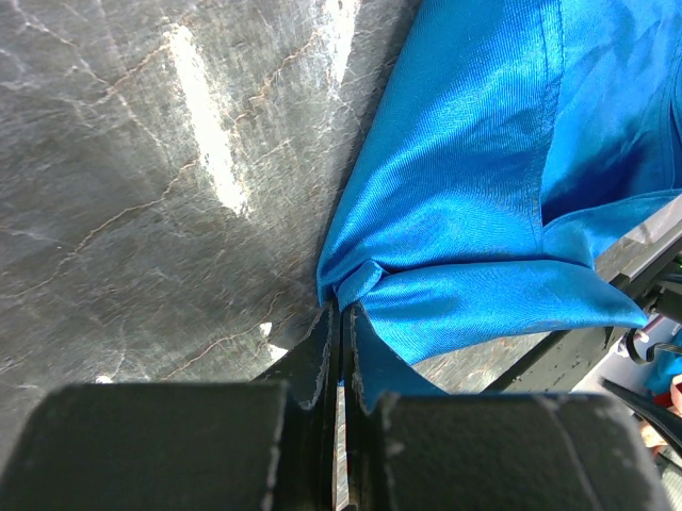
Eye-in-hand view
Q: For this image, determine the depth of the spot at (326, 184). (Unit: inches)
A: about 5 inches
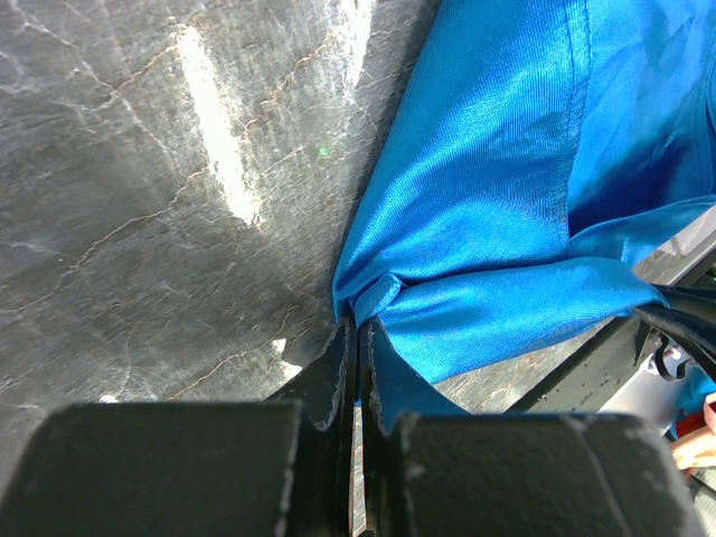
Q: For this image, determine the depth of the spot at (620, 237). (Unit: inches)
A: about 9 inches
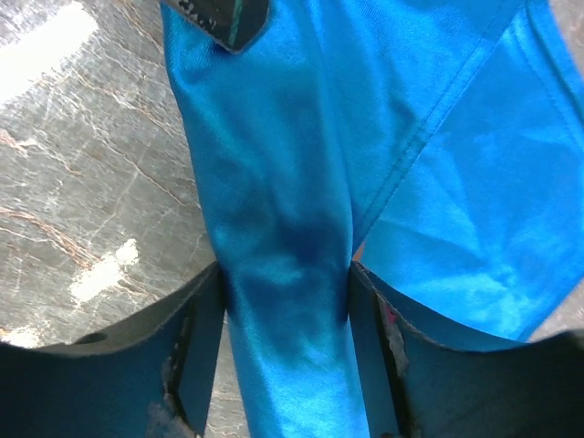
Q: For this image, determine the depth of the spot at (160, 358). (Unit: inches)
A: about 3 inches
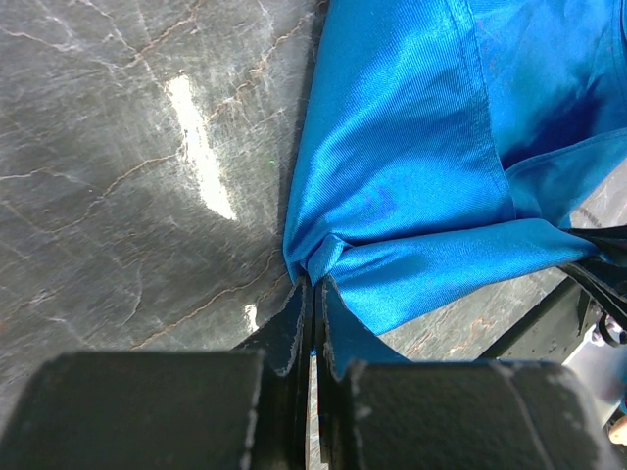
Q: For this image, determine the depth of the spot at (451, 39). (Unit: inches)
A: about 6 inches
